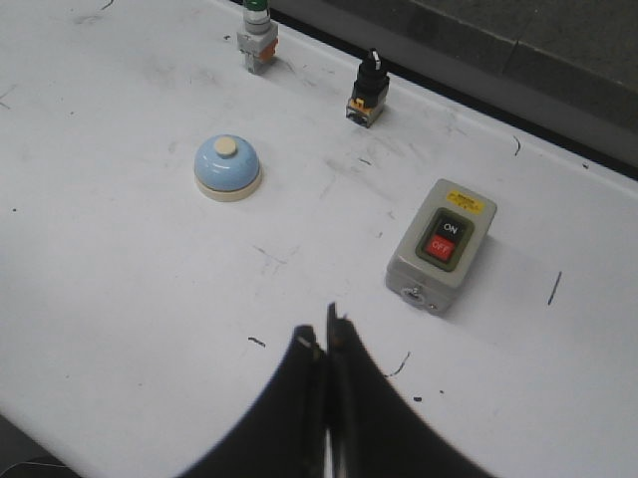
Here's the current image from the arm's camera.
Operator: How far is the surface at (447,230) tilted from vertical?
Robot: 90°
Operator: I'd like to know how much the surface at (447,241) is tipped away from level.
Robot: 2°
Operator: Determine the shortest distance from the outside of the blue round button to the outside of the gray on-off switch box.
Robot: 5.6 inches
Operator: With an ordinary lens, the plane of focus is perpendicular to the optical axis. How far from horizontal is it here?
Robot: 31°
